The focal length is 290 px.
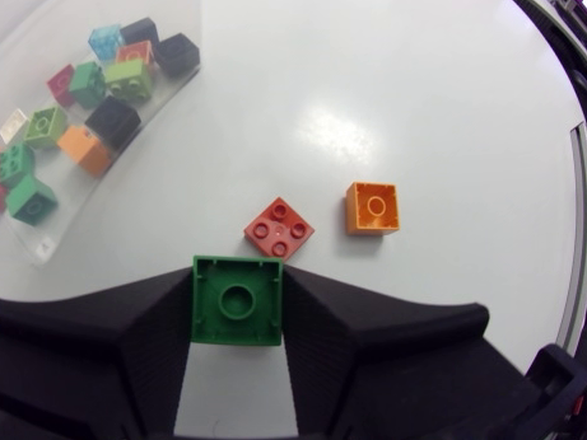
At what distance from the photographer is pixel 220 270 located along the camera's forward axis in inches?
3.99

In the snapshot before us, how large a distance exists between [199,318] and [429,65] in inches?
12.61

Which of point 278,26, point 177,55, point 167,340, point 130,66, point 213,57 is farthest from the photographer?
point 278,26

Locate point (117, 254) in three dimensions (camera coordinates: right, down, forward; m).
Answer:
(-0.122, 0.027, 0.175)

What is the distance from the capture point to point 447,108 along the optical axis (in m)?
0.247

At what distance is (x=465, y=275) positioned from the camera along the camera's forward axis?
20.7cm

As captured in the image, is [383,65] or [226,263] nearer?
[226,263]

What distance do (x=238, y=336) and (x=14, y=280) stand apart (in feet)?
0.705

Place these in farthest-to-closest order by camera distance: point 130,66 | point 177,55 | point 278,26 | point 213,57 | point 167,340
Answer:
1. point 278,26
2. point 213,57
3. point 177,55
4. point 130,66
5. point 167,340

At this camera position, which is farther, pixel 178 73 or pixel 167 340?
pixel 178 73

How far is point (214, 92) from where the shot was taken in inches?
8.49

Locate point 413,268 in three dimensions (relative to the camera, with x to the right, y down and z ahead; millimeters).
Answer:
(91, 37, 202)

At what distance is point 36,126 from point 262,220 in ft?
0.459

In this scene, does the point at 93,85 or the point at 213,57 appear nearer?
the point at 93,85

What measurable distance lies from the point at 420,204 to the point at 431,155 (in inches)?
1.88

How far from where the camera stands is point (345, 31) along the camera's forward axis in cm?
25.5

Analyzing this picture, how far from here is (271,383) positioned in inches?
6.71

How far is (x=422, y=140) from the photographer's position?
0.757 ft

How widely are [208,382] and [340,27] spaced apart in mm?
342

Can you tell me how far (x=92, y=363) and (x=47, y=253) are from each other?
204 millimetres

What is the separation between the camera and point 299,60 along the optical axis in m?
0.235

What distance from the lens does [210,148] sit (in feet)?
0.666

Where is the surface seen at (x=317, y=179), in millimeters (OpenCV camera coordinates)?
(18, -29, 208)
